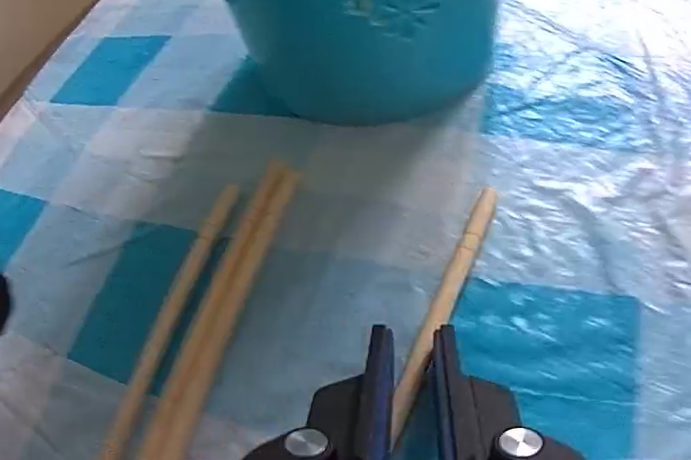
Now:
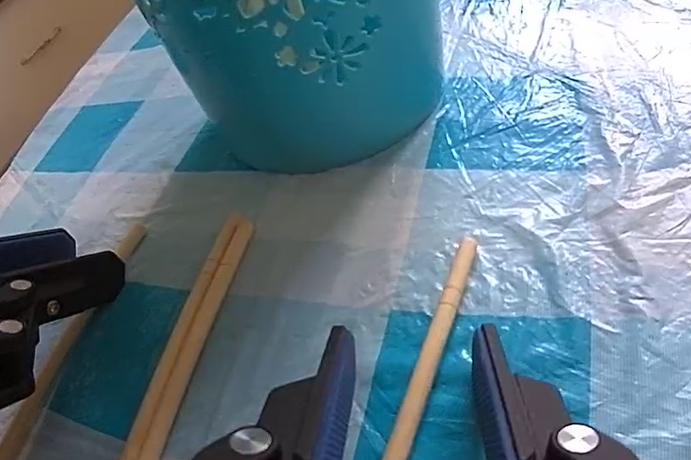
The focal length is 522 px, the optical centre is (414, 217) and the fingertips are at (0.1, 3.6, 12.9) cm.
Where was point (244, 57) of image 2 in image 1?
[311, 2]
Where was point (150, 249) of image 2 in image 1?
[183, 192]
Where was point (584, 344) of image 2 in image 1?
[634, 323]
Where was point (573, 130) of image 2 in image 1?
[623, 112]
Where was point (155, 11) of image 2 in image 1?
out of view
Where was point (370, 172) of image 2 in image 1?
[421, 132]
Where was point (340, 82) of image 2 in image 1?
[408, 38]
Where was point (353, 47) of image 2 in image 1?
[425, 4]
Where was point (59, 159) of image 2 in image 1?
[78, 91]
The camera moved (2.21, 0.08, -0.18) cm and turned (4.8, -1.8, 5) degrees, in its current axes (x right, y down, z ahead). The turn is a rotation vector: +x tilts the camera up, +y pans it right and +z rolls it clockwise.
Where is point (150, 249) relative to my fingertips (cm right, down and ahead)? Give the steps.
In image 1: (183, 192)
Lens distortion: too large to triangulate
Depth ~ 17.7 cm
Right of the camera ~ -9.9 cm
Down from the camera ~ 1.2 cm
From the fingertips = (right, down, depth) - fingertips = (-9.9, 1.2, 17.7) - (0.1, 3.6, 12.9) = (-10.0, -2.4, 4.8) cm
Would the fingertips close on that exact spot? no
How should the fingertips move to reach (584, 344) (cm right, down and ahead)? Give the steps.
In image 1: (634, 323)
Lens distortion: too large to triangulate
Depth ~ 12.6 cm
Right of the camera ~ 4.3 cm
Down from the camera ~ 3.3 cm
From the fingertips = (right, down, depth) - fingertips = (4.3, 3.3, 12.6) - (0.1, 3.6, 12.9) = (4.2, -0.3, -0.3) cm
Would the fingertips close on that exact spot? maybe
